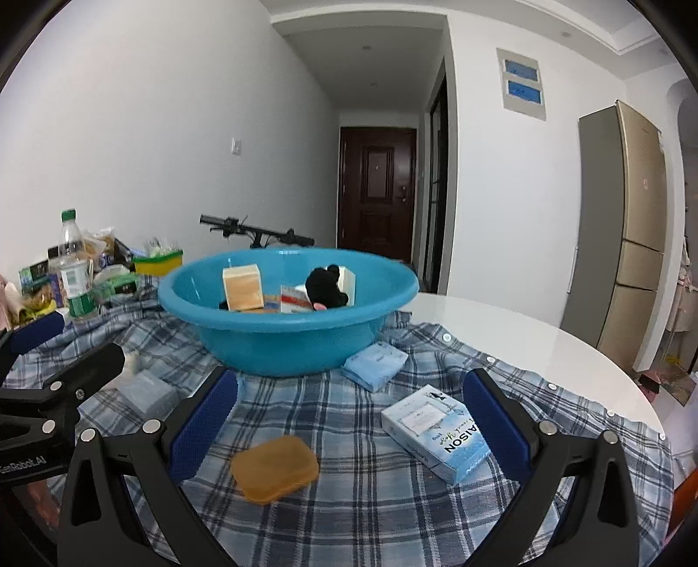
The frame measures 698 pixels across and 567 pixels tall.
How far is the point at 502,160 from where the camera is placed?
1279mm

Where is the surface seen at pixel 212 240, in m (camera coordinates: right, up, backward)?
(-0.696, 0.266, -1.242)

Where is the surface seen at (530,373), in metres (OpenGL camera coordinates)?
(0.240, -0.107, -0.281)

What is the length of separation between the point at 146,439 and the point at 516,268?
1.827m

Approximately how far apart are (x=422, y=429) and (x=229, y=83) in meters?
1.680

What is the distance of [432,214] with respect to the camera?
113.56 inches

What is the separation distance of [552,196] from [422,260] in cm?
216.0

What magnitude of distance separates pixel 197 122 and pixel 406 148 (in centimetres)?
352.2

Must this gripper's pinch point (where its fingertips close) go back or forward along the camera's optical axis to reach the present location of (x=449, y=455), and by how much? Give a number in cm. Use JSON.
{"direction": "forward", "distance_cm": 2.0}

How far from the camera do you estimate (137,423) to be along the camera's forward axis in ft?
0.583

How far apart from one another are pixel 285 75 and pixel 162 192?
1617 mm

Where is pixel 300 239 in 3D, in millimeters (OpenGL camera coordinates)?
(-198, 219, -1105)

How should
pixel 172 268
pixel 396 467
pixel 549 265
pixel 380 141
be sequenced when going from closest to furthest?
1. pixel 396 467
2. pixel 172 268
3. pixel 549 265
4. pixel 380 141

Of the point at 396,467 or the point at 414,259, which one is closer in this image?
the point at 396,467

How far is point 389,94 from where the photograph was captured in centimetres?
281.5

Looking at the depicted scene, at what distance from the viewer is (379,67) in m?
2.064

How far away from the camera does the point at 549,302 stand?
4.853 ft

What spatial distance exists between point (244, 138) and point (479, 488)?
5.814 feet

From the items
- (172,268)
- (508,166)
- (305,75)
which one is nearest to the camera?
(172,268)

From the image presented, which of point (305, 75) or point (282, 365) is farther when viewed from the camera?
point (305, 75)

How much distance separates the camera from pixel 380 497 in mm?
148

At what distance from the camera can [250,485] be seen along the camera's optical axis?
139mm

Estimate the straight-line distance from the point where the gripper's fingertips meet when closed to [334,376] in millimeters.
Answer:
158

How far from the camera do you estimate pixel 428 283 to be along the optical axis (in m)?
3.011

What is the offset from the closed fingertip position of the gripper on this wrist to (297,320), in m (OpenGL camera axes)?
(-0.040, 0.014, -0.076)

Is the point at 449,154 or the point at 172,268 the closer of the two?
the point at 172,268

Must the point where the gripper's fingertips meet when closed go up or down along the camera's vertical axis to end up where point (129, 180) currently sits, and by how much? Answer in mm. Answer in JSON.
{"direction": "up", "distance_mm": 428}
